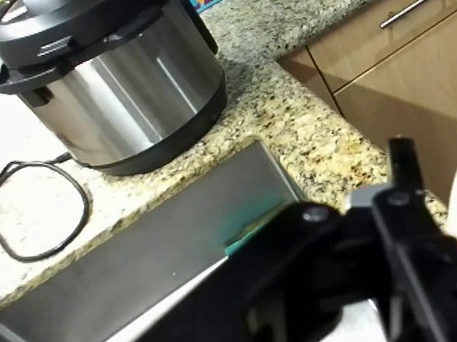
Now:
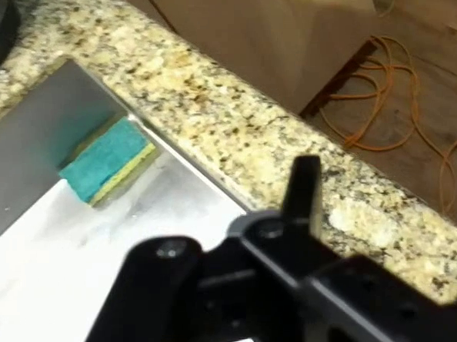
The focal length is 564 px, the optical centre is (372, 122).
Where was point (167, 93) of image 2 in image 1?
[333, 176]
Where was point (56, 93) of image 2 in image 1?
[238, 171]
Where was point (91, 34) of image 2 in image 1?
[279, 119]
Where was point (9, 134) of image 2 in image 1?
[191, 200]
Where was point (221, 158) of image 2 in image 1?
hidden
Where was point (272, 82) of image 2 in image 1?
hidden
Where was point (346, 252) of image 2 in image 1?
out of view
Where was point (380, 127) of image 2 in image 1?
out of view
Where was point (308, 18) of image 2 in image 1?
out of view
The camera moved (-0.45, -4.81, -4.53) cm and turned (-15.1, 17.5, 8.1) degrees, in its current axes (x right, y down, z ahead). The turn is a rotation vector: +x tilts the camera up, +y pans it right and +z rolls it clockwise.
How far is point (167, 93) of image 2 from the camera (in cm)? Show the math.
Match in image 1: (333, 176)
Lens distortion: small
With the camera's turn undone = (333, 176) rotated by (15.1, -17.5, -8.1) degrees = (147, 43)
Parallax in y = 43 − 93 = -50 px
Pixels from centre = 43 − 122 = -79 px
Depth = (focal length × move down − pixels from centre × move ahead) / parallax = (564 × (-4.81) − (-79) × (-4.53)) / (-50) = (-2712.84 − 357.87) / (-50) = -3070.71 / (-50) = 61.4 cm
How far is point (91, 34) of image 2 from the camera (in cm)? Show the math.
Match in image 1: (279, 119)
Lens distortion: small
With the camera's turn undone = (279, 119) rotated by (15.1, -17.5, -8.1) degrees = (68, -14)
Parallax in y = -14 − 34 = -48 px
Pixels from centre = -14 − 122 = -136 px
Depth = (focal length × move down − pixels from centre × move ahead) / parallax = (564 × (-4.81) − (-136) × (-4.53)) / (-48) = (-2712.84 − 616.08) / (-48) = -3328.92 / (-48) = 69.4 cm
